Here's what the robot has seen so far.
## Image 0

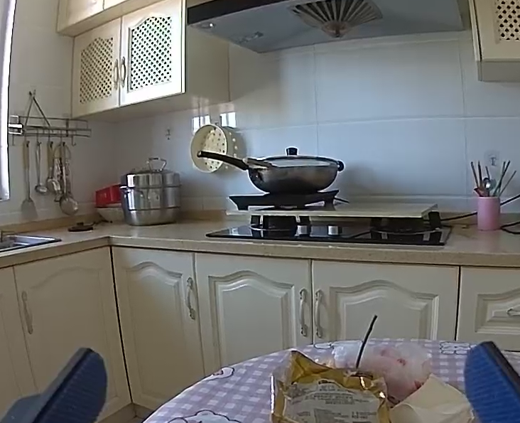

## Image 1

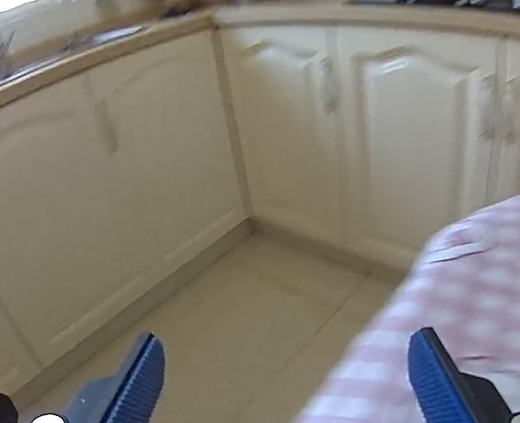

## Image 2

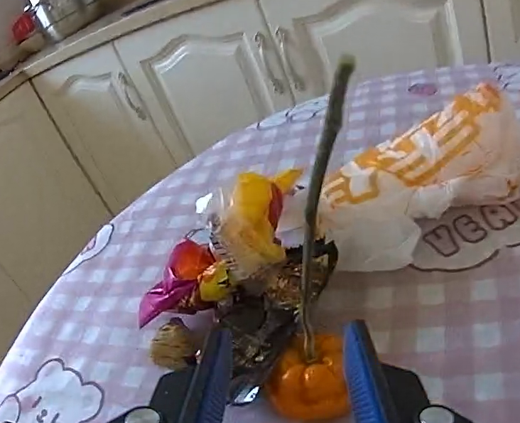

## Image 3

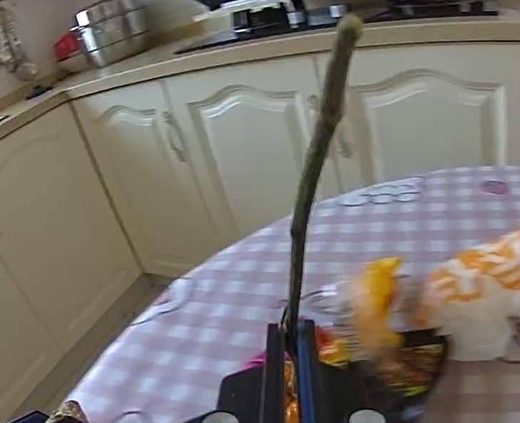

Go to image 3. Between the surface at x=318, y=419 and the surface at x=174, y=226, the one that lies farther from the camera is the surface at x=174, y=226.
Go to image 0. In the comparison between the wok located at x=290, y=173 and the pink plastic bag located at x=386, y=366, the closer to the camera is the pink plastic bag.
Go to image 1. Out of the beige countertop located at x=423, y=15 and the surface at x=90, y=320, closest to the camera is the beige countertop located at x=423, y=15.
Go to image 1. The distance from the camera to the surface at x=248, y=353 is 1.14m.
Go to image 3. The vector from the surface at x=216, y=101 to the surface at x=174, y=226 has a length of 0.49m.
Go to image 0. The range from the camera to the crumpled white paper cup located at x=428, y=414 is 0.38m.
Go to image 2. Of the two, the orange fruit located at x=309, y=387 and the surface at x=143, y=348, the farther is the surface at x=143, y=348.
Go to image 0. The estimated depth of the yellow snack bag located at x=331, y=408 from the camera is 0.39m.
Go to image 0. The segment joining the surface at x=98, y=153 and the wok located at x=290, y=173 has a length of 1.24m.
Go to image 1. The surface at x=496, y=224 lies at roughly 0.30m from the camera.
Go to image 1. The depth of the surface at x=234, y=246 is 1.56m.
